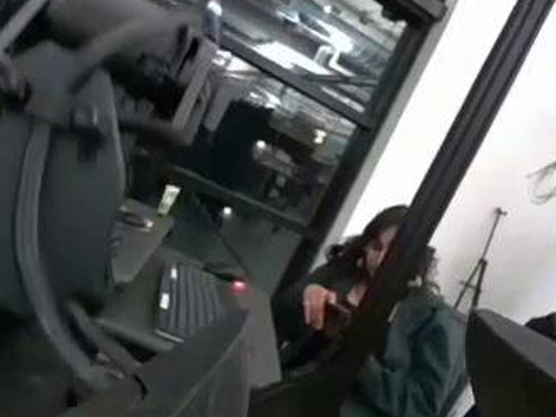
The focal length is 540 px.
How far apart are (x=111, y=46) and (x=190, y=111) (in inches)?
1.71

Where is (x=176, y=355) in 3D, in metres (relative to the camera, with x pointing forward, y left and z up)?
(0.080, 0.015, -0.022)

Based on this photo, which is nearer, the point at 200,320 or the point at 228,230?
the point at 200,320

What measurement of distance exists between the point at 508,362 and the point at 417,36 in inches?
148.28

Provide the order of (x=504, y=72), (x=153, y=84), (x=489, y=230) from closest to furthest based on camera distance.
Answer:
(x=153, y=84)
(x=504, y=72)
(x=489, y=230)

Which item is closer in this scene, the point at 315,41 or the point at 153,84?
the point at 153,84

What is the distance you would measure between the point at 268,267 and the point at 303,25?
1.598 metres

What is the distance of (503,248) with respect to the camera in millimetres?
3264

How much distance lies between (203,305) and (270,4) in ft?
9.011

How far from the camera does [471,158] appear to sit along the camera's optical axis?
2.148 ft

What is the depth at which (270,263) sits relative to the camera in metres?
3.730

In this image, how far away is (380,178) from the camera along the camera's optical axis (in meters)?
3.432

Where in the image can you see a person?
(392,342)

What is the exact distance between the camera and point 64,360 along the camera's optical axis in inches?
8.23

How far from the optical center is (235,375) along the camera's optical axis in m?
0.085

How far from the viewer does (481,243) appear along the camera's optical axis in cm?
333.7

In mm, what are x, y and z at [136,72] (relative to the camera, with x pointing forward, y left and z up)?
(230, 58, 56)

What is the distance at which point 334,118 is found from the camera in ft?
11.846
